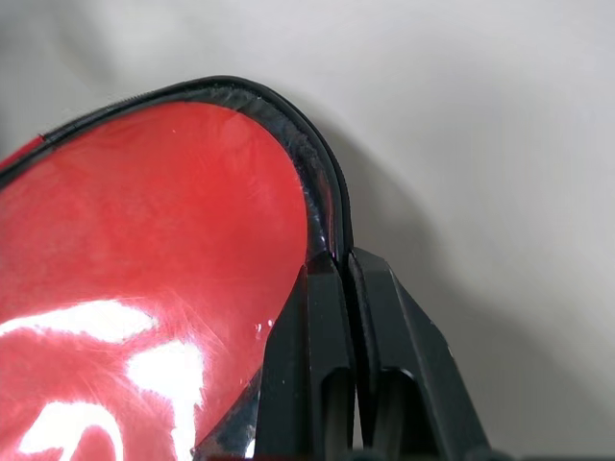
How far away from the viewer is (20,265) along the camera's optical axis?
0.15 metres

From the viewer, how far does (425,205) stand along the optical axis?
141mm

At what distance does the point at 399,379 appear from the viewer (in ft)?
0.20

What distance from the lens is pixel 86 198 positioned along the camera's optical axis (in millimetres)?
153

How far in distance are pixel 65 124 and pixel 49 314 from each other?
10.4 cm

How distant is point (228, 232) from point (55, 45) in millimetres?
188

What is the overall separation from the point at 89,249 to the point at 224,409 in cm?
8.4

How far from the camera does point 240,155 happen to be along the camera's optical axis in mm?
128

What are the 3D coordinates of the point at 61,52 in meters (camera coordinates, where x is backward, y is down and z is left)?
(-0.215, -0.102, 0.138)

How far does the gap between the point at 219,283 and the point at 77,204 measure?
0.266 feet

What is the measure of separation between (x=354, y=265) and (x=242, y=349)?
45 millimetres

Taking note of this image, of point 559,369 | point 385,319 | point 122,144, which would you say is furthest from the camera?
point 122,144

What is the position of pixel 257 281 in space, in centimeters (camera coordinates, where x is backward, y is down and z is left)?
(-11.1, 1.5, 1.3)

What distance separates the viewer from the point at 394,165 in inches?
5.89

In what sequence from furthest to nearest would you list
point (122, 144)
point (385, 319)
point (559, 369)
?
point (122, 144)
point (559, 369)
point (385, 319)

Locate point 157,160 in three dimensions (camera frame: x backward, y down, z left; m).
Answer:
(-0.145, -0.027, 0.056)

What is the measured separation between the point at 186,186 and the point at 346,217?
68 mm

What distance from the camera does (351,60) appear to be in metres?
0.17

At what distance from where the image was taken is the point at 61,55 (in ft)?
0.70

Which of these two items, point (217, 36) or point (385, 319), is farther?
point (217, 36)

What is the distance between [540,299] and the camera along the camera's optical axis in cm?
12.2

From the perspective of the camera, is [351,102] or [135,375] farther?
[351,102]

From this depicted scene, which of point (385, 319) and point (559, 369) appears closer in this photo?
point (385, 319)
